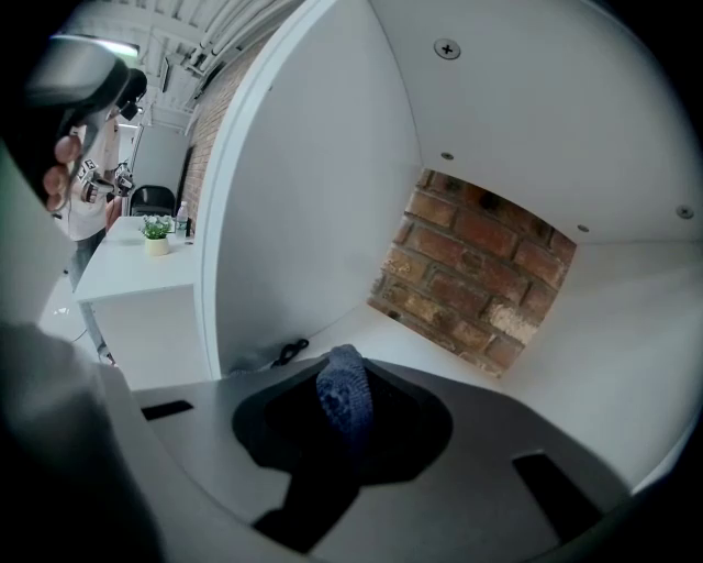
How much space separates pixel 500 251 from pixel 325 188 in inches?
12.13

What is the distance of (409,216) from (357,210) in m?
0.22

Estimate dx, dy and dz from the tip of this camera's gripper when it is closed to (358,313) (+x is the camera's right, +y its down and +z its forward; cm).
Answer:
(1.9, -0.3, 12.0)

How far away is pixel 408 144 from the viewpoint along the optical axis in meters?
0.13

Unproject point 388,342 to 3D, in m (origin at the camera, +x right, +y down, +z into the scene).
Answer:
(0.046, 0.078, 0.191)

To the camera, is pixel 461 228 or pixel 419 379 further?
pixel 461 228

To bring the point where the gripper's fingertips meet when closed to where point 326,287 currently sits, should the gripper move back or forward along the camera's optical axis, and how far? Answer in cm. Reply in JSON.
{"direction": "forward", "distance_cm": 2.9}

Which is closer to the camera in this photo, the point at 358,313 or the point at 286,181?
the point at 286,181

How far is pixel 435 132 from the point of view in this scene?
0.385 feet

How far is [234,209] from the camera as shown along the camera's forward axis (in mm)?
49

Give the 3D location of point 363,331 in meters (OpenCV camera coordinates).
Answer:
(0.015, 0.064, 0.193)

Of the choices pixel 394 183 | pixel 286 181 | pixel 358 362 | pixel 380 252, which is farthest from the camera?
pixel 380 252

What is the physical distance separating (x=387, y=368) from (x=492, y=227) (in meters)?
0.30

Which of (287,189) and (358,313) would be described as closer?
(287,189)

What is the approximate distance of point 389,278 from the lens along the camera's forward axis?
33.1cm

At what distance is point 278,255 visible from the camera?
3.07 inches

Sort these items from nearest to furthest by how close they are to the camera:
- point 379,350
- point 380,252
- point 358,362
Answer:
point 358,362, point 379,350, point 380,252

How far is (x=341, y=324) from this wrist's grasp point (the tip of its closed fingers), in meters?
0.08

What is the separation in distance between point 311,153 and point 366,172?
53mm

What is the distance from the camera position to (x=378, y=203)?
142 millimetres

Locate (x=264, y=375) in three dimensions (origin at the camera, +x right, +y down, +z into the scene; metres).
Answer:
(-0.041, 0.047, 0.067)

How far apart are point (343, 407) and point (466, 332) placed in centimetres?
30.6

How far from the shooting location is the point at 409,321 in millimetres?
323

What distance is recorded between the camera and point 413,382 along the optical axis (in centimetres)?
6.6

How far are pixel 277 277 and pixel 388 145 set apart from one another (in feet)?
0.41

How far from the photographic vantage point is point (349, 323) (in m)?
0.20

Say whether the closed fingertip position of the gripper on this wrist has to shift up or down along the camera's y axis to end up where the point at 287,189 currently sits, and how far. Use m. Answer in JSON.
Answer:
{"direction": "up", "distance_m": 0.091}
